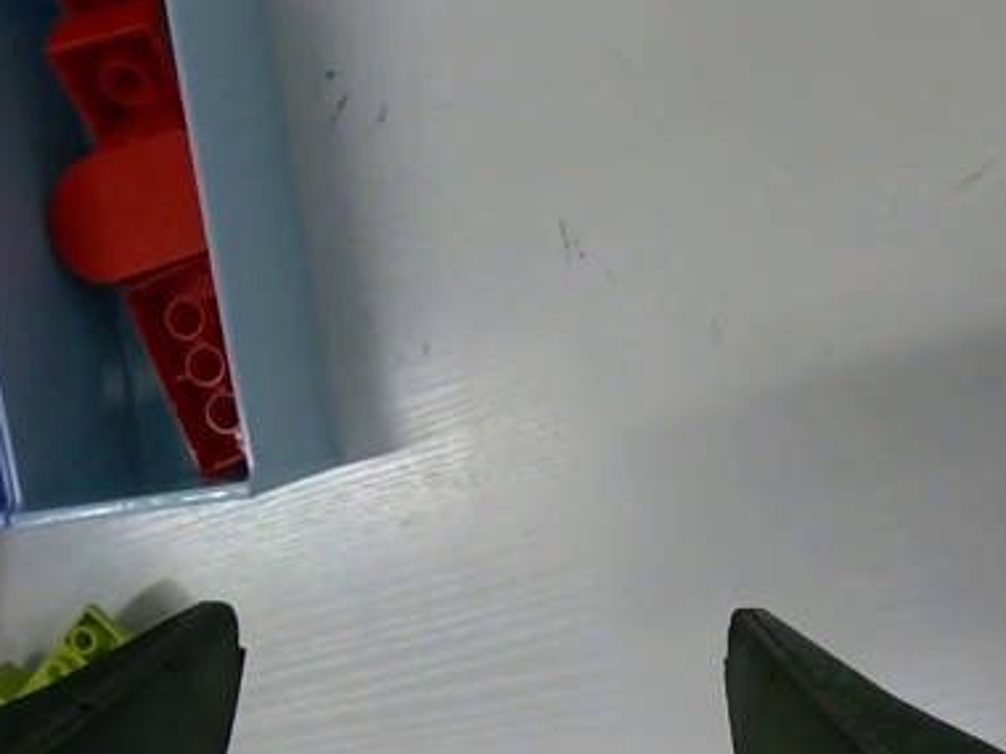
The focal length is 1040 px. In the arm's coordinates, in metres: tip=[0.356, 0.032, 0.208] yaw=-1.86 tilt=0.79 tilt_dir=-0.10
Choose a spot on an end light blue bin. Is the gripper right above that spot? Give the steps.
End light blue bin: pixel (91, 437)
Where the gripper would land: (615, 498)
Offset right in the image ≈ -0.163 m
Offset up in the image ≈ 0.019 m
Image right, in the arm's axes = (cos(yaw), sin(yaw)) = (cos(-1.86), sin(-1.86)) = (-0.285, -0.958)
Image up, in the arm's axes = (-sin(yaw), cos(yaw)) = (0.958, -0.285)
Move = offset right · image right + offset up · image up = -0.163 · (-0.285, -0.958) + 0.019 · (0.958, -0.285) = (0.065, 0.151) m
Goal = tip + move = (0.356, 0.032) + (0.065, 0.151) = (0.421, 0.183) m
Distance to move = √(0.065² + 0.151²) = 0.164 m
Lined up (within 0.02 m)? 0.164 ≥ 0.02, so no
